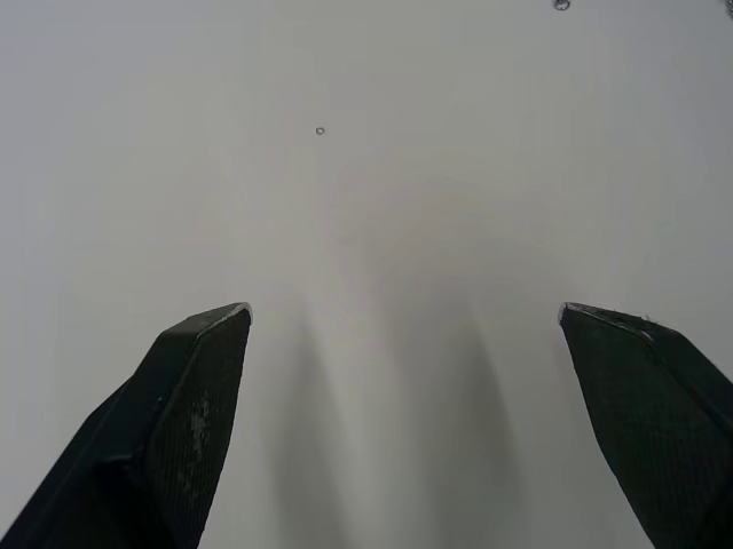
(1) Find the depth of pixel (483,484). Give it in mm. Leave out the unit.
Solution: 122
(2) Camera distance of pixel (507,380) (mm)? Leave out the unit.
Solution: 129
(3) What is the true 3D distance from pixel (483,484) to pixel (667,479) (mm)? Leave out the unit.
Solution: 63
